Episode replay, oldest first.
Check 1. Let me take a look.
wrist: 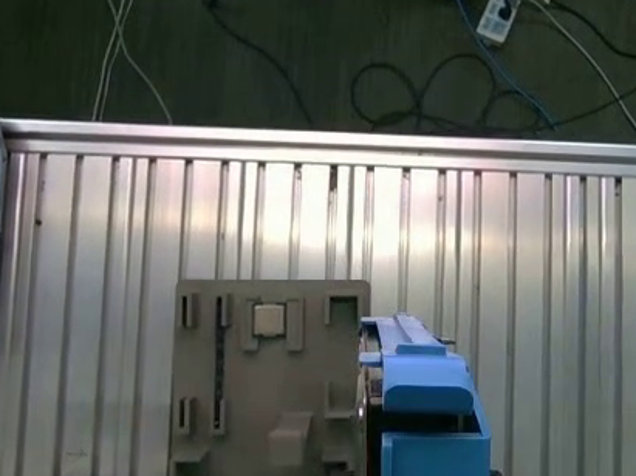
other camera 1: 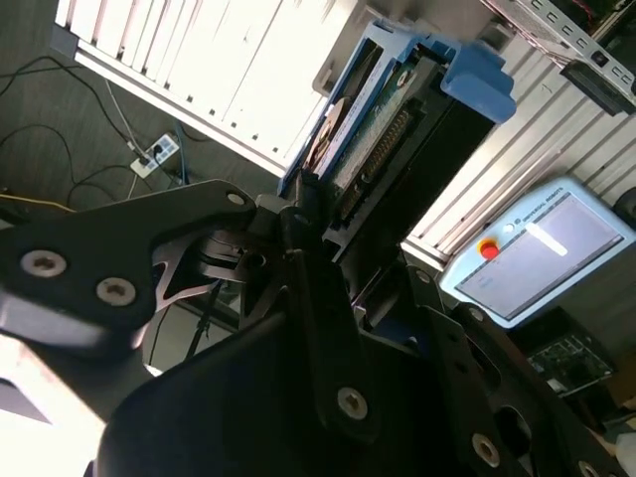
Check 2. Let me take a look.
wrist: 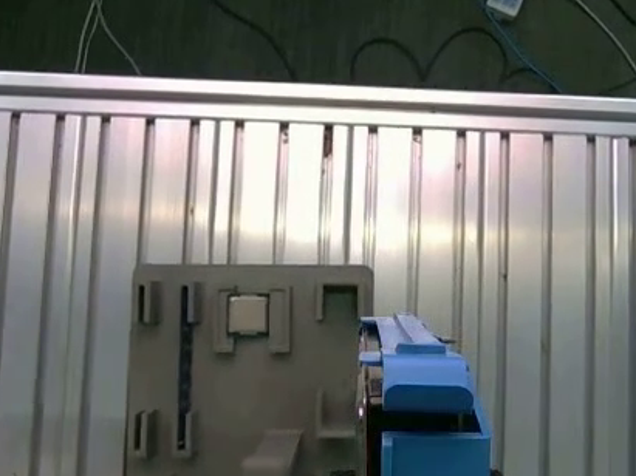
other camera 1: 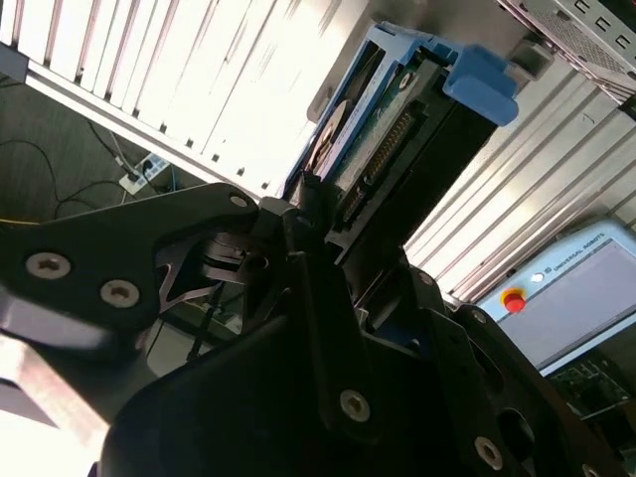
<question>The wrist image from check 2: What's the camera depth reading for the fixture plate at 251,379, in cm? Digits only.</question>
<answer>53</answer>
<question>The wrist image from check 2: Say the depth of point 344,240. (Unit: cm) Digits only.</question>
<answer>55</answer>
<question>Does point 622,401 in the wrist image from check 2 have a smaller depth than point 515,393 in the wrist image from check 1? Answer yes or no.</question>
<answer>Yes.</answer>
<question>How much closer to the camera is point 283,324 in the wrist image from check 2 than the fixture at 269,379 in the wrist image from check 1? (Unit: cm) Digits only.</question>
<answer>13</answer>
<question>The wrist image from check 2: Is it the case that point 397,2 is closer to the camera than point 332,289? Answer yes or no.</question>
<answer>No.</answer>
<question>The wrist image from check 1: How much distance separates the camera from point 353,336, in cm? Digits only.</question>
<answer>64</answer>
